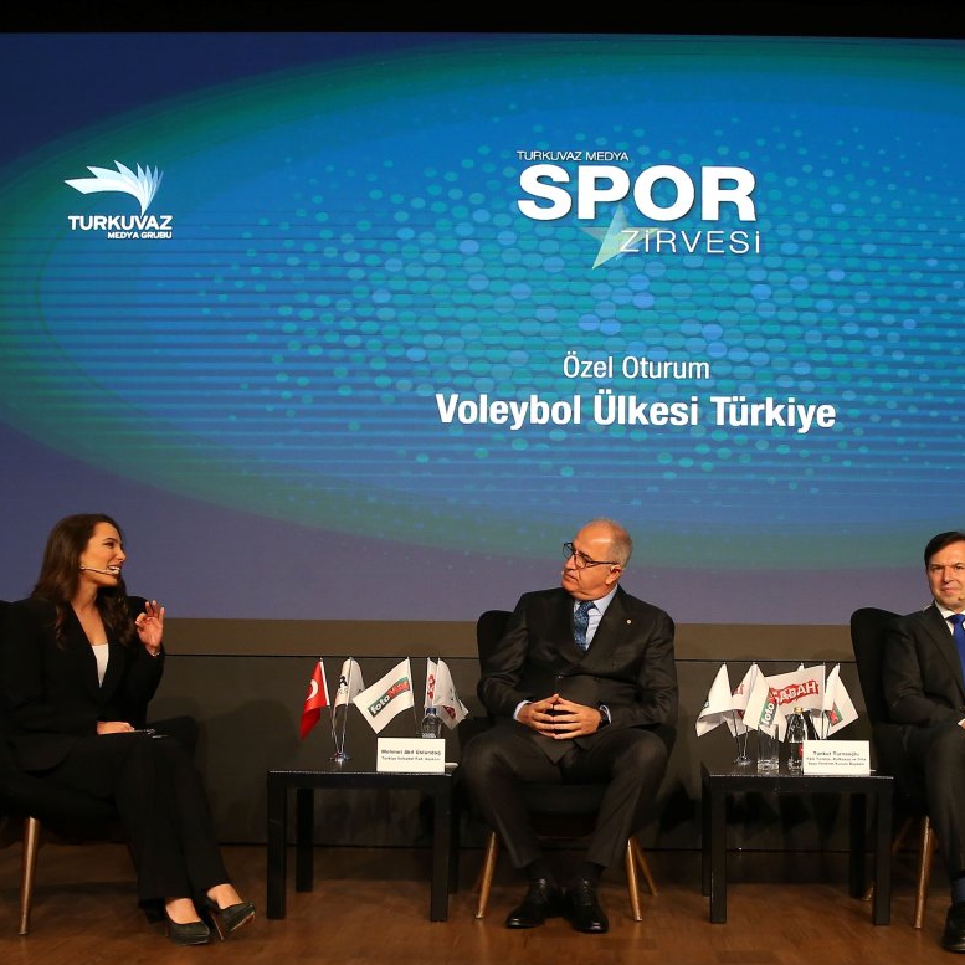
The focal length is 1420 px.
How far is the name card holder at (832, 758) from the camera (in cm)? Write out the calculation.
Edge pixels: (801, 759), (870, 759)
Actual size ≈ 20.8 cm
Size in the image = 870 - 801 = 69 px
Depth = focal length × actual size / size in the image = 1420 × 20.8 / 69 = 428.1 cm
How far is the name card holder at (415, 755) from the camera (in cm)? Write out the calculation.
Edge pixels: (376, 755), (445, 756)
Actual size ≈ 20.7 cm
Size in the image = √((445 - 376)² + (756 - 755)²) = 69 px
Depth = focal length × actual size / size in the image = 1420 × 20.7 / 69 = 426.0 cm
